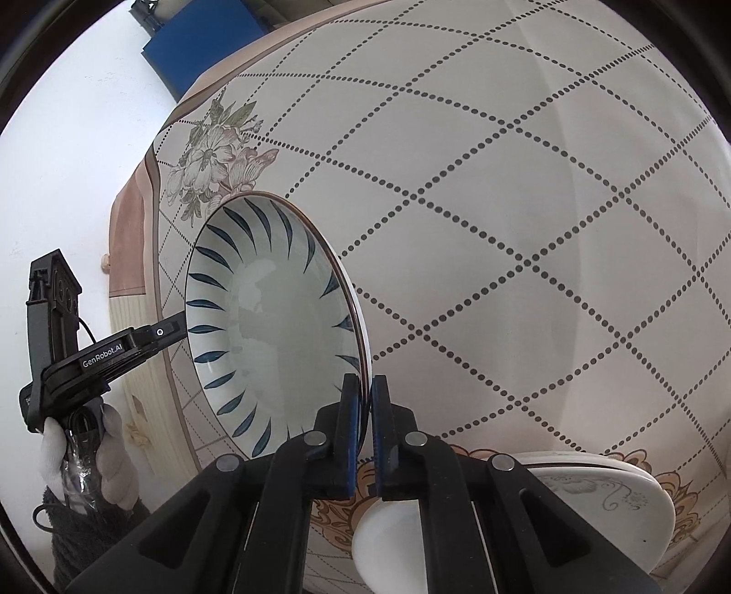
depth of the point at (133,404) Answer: approx. 17.9 in
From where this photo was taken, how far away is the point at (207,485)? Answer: approx. 2.0 in
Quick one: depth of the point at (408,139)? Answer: approx. 4.7 in
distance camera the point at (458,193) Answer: approx. 4.4 in
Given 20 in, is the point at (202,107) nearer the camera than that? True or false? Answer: true
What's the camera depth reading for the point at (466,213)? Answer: approx. 4.4 in
